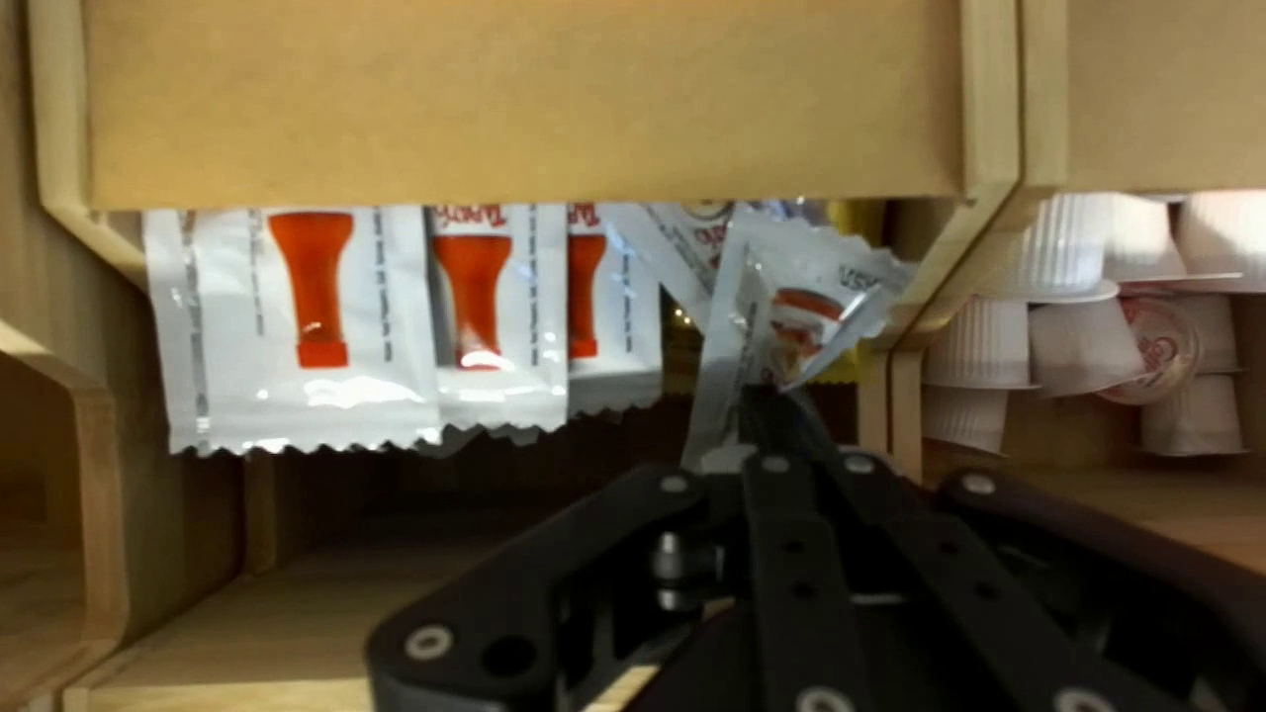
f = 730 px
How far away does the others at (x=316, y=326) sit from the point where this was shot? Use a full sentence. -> The picture puts the others at (x=316, y=326) at a depth of 0.130 m.
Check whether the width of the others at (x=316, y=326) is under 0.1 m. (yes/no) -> yes
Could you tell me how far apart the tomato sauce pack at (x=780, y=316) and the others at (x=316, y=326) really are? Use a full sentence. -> The estimated distance from the others at (x=316, y=326) to the tomato sauce pack at (x=780, y=316) is 0.087 m.
